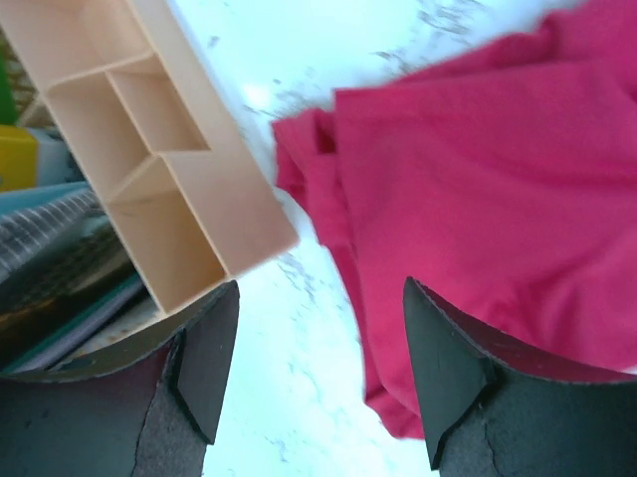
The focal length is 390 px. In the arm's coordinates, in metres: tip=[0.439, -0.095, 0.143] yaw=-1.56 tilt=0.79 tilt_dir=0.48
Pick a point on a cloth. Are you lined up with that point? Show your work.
Cloth: at (476, 176)
Where the gripper would land if lowered straight down: (385, 245)
Offset right in the picture ~ 0.045 m
Offset up in the picture ~ 0.040 m
Picture right, in the arm's axes = (cos(yaw), sin(yaw)) = (cos(-1.56), sin(-1.56)) = (0.011, -1.000)
Picture up, in the arm's axes = (-sin(yaw), cos(yaw)) = (1.000, 0.011)
Move = offset right * picture right + offset up * picture up = 0.045 * (0.011, -1.000) + 0.040 * (1.000, 0.011) = (0.040, -0.045) m
New position = tip + move = (0.439, -0.095) + (0.040, -0.045) = (0.479, -0.140) m
Length of the move = sqrt(0.040**2 + (-0.045)**2) = 0.060 m
Lined up (within 0.02 m)? 0.060 >= 0.02, so no
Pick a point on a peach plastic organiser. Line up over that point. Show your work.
Peach plastic organiser: at (140, 114)
Where the gripper would land if lowered straight down: (385, 245)
Offset right in the picture ~ -0.163 m
Offset up in the picture ~ 0.081 m
Picture right, in the arm's axes = (cos(yaw), sin(yaw)) = (cos(-1.56), sin(-1.56)) = (0.011, -1.000)
Picture up, in the arm's axes = (-sin(yaw), cos(yaw)) = (1.000, 0.011)
Move = offset right * picture right + offset up * picture up = -0.163 * (0.011, -1.000) + 0.081 * (1.000, 0.011) = (0.079, 0.164) m
New position = tip + move = (0.439, -0.095) + (0.079, 0.164) = (0.518, 0.069) m
Length of the move = sqrt(0.079**2 + 0.164**2) = 0.182 m
Lined up before the move (within 0.02 m)? 0.182 >= 0.02, so no
